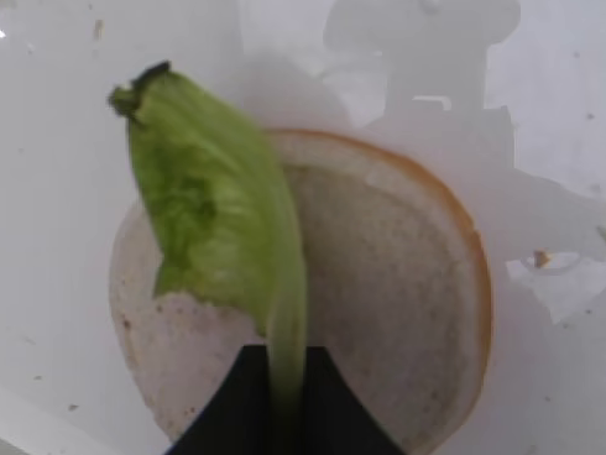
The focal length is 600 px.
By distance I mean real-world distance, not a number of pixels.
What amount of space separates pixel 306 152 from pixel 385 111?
0.02 meters

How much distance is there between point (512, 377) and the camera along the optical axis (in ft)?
0.49

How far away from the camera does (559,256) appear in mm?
140

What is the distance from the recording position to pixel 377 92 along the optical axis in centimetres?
13.6

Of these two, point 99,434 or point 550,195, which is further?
point 99,434

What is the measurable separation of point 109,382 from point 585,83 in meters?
0.14

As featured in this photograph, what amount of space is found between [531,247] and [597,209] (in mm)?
16

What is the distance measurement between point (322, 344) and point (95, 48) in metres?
0.09

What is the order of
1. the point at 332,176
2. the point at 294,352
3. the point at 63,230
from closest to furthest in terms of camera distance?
the point at 294,352 < the point at 332,176 < the point at 63,230

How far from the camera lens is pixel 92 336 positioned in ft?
0.56

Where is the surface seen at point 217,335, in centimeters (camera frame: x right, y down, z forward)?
(-2.1, 2.7, 14.8)

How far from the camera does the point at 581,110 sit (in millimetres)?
130

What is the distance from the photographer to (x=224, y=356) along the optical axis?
5.89 inches

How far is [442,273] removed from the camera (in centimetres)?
13.2

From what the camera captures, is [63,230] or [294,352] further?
[63,230]

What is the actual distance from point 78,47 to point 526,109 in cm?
10.5

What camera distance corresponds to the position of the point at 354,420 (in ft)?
0.29

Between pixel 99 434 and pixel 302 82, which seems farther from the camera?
pixel 99 434

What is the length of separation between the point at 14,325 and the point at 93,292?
3.0 cm

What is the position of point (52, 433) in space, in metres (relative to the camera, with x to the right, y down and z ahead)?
(-0.078, 0.064, 0.186)

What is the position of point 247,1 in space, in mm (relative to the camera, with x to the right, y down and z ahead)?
(-12, -50, 135)

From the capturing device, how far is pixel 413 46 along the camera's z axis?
0.432 feet

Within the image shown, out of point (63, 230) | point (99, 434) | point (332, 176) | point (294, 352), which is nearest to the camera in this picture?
point (294, 352)
